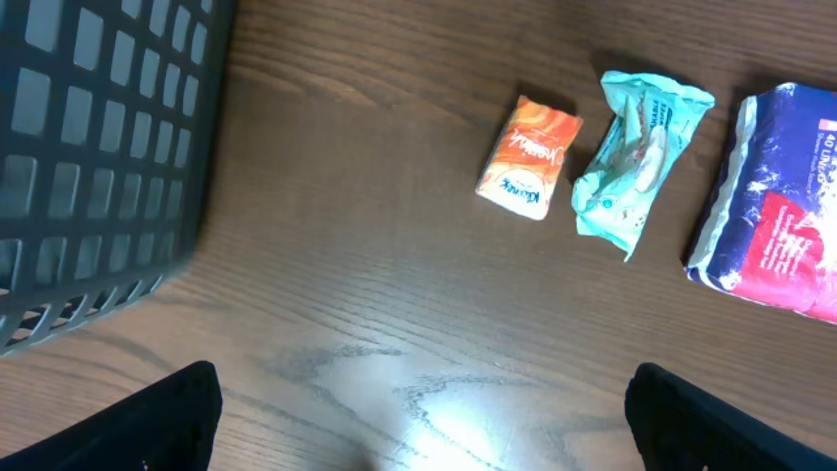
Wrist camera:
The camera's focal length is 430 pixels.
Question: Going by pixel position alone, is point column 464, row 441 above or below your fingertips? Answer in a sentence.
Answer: In the shot, point column 464, row 441 is below the fingertips.

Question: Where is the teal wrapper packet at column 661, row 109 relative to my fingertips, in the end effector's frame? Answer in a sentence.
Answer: Move the gripper 0.154 metres to the right, 0.026 metres up and 0.208 metres forward.

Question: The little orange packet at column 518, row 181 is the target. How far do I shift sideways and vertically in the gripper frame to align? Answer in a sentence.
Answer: Move the gripper 0.065 metres to the right and 0.020 metres down.

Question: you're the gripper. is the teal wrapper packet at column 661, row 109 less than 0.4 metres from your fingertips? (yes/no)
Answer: yes

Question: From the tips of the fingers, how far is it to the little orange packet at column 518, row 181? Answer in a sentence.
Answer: The separation between the fingertips and the little orange packet at column 518, row 181 measures 0.214 metres.

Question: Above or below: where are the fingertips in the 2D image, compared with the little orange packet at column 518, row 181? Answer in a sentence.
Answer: In the 2D image, the fingertips are below the little orange packet at column 518, row 181.

